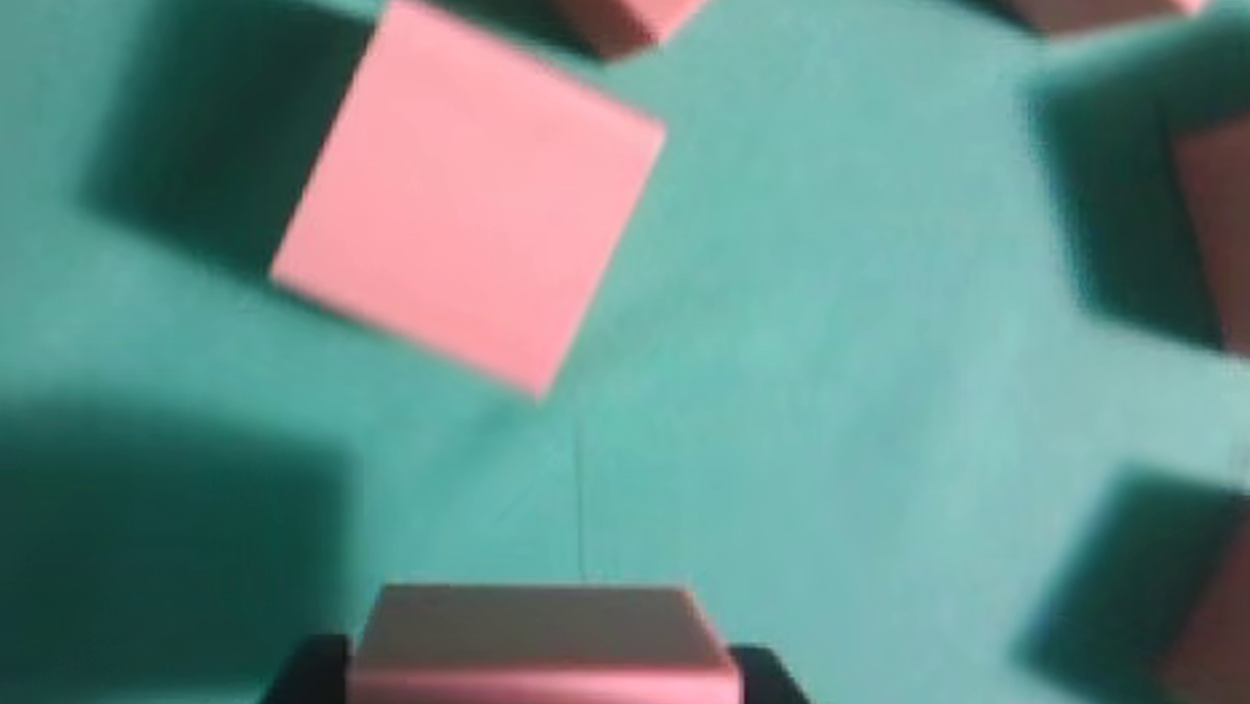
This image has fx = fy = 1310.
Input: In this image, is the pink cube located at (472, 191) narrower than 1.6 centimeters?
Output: nope
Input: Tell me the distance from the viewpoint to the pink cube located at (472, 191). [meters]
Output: 0.128 meters
